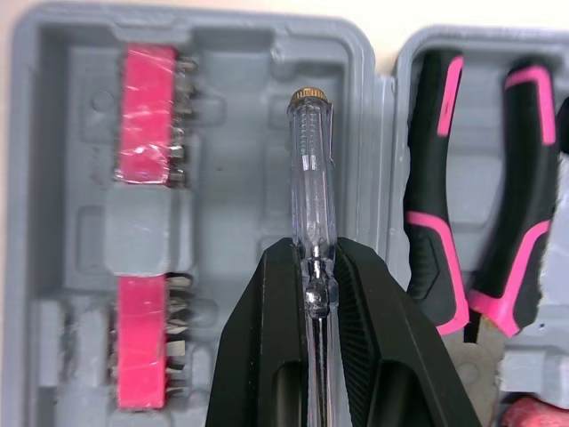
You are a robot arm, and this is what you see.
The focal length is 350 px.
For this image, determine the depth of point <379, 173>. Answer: Approx. 118 mm.
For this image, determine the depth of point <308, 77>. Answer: Approx. 123 mm.
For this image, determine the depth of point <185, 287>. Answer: Approx. 125 mm.
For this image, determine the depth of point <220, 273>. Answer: Approx. 127 mm.
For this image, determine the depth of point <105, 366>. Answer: Approx. 122 mm.
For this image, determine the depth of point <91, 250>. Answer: Approx. 126 mm.
